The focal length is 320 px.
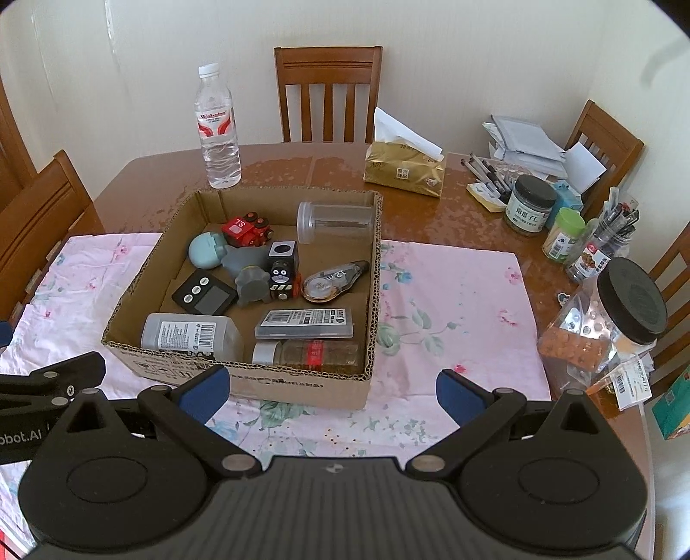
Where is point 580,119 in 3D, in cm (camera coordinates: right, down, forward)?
(103.1, -74.1, 89.4)

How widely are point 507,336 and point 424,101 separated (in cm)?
110.2

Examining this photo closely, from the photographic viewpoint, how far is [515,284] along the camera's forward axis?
380 millimetres

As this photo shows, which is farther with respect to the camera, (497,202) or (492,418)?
(497,202)

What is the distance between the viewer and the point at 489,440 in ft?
0.209

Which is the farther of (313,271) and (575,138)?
(575,138)

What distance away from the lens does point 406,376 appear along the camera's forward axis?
1.016 ft

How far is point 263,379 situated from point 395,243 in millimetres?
266

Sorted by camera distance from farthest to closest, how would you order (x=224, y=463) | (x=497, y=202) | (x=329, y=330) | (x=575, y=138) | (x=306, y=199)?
(x=575, y=138) > (x=497, y=202) > (x=306, y=199) > (x=329, y=330) > (x=224, y=463)

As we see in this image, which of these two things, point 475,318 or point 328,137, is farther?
point 328,137

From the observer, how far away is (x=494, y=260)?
1.332 ft

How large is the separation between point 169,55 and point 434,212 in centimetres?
124.3

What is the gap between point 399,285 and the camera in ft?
1.252

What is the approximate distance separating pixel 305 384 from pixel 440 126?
1266mm

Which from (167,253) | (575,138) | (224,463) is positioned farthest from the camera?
(575,138)

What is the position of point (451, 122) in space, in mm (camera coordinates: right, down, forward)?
(480, -711, 1122)

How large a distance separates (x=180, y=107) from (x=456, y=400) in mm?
1475

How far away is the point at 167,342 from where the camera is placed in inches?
9.82

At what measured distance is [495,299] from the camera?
366 mm

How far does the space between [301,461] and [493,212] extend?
1.742 ft

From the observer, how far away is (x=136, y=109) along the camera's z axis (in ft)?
3.500

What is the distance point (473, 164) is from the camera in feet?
1.850

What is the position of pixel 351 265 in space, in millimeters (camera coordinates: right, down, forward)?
(19, -33, 361)
